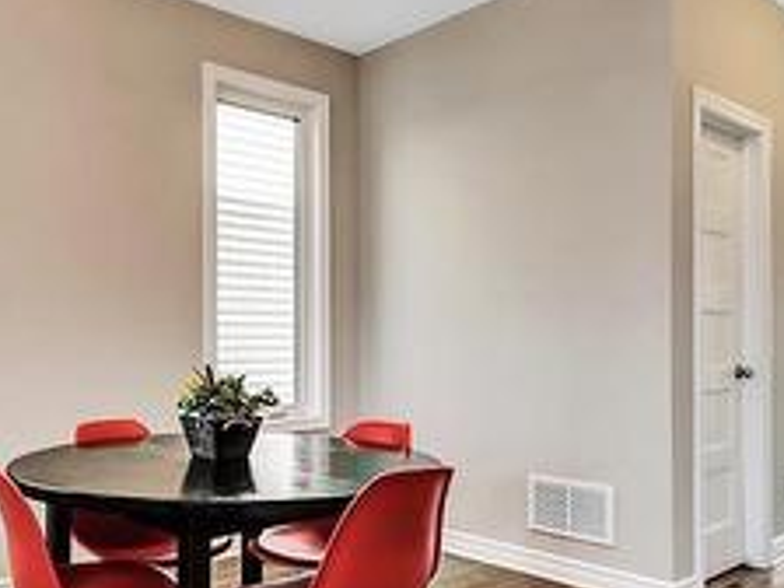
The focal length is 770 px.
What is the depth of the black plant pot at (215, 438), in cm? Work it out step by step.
Endpoints: (178, 420), (261, 425)
True size: about 24.0 cm
Size in pixels = sqrt((261 - 178)^2 + (425 - 420)^2) = 83 px
Distance = focal length * true size / size in pixels = 770 * 24.0 / 83 = 222.7 cm
